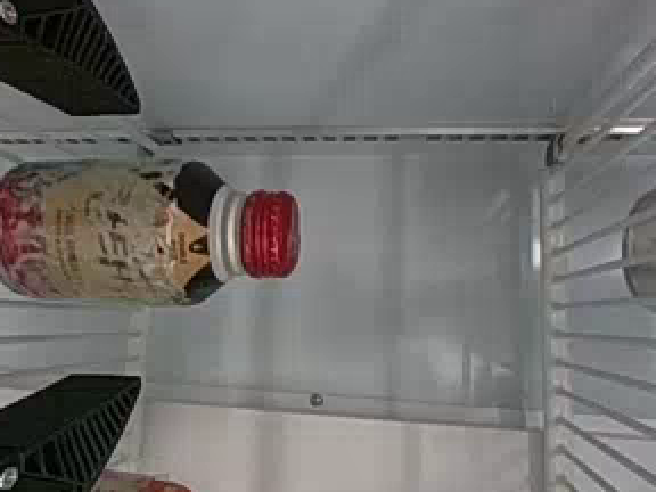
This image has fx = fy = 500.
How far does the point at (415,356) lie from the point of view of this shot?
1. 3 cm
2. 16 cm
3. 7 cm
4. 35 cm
4. 35 cm
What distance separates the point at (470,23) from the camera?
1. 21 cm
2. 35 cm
1. 21 cm
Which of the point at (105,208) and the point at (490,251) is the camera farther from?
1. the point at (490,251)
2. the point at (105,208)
1. the point at (490,251)
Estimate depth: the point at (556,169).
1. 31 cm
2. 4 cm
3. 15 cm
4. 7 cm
1. 31 cm
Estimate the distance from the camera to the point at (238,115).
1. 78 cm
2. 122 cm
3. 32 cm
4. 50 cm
3. 32 cm
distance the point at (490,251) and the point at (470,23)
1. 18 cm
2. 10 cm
1. 18 cm
